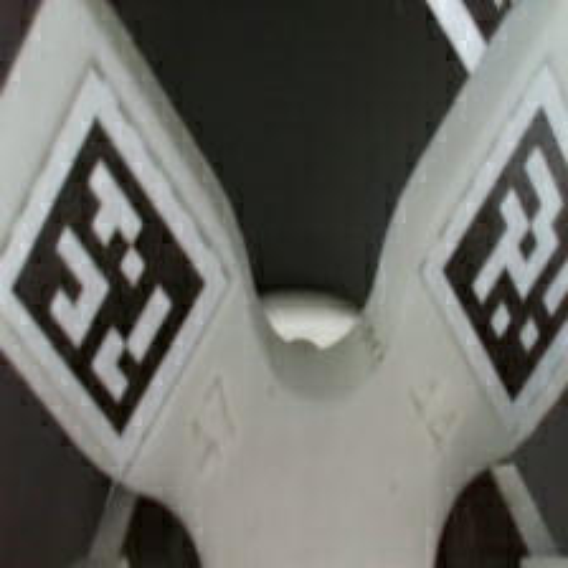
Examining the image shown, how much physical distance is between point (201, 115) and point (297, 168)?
47 millimetres

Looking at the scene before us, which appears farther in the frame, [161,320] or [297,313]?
[297,313]

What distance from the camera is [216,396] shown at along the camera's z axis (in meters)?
0.07

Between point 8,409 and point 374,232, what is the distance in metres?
0.18

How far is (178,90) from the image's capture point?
0.595 feet

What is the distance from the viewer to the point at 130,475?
66 mm

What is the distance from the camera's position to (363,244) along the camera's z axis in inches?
8.03

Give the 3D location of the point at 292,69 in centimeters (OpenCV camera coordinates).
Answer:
(0.2, -5.5, 18.8)

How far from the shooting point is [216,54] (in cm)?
18.2

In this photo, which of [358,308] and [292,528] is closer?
[292,528]

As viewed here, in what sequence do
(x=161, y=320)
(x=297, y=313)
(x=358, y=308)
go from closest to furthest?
(x=161, y=320)
(x=297, y=313)
(x=358, y=308)

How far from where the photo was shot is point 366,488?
0.07m

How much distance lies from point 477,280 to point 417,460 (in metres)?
0.02

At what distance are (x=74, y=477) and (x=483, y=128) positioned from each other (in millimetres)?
205

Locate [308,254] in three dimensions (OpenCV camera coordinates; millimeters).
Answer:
(10, -7, 200)

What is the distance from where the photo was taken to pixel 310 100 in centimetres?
19.1

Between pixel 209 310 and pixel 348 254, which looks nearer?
pixel 209 310

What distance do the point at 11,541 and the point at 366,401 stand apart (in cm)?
20.9

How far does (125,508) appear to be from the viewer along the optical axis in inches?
2.75

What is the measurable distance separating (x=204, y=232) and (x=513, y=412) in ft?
0.18

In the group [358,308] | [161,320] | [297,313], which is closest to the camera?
[161,320]

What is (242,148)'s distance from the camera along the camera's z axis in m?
0.19

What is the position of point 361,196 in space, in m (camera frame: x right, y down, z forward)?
(0.037, -0.023, 0.200)
